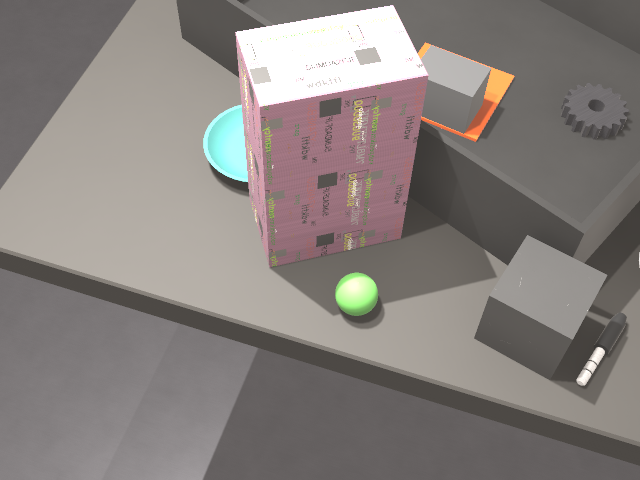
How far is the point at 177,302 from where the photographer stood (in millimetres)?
554

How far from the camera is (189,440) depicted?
4.753 feet

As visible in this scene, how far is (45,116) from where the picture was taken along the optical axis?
1.892 metres

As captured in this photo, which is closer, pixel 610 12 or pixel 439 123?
pixel 439 123

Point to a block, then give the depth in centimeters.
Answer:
(538,306), 49.3 centimeters

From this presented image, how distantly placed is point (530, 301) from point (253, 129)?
19.7 cm

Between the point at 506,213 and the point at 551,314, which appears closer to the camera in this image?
the point at 551,314

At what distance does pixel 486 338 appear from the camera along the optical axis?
0.533m

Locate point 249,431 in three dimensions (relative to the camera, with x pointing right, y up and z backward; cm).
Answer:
(-12.6, -34.2, -146.0)

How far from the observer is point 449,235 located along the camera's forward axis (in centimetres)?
59.0

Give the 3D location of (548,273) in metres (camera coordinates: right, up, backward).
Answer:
(0.142, -0.021, -0.507)

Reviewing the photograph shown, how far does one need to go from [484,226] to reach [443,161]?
0.055 meters

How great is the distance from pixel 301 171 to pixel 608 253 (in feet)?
0.786

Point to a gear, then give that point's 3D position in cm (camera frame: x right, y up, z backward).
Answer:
(594,111), at (21.6, 10.1, -64.3)

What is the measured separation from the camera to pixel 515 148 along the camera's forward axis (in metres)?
0.635

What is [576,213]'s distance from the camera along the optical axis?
23.61 inches

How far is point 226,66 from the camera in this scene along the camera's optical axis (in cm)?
68.2

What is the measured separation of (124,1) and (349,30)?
1.806 meters

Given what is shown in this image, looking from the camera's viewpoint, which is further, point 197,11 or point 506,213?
point 197,11
